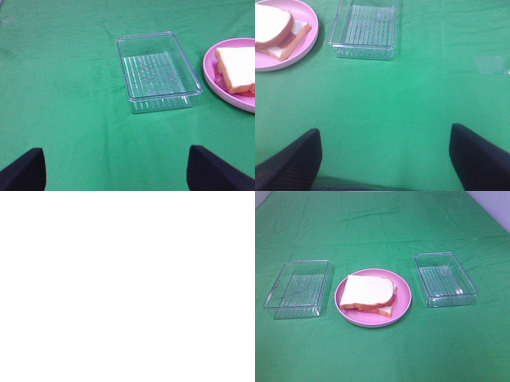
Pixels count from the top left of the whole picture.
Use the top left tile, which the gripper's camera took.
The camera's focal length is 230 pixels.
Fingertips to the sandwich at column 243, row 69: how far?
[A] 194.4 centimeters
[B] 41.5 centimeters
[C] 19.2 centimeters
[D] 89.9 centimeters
B
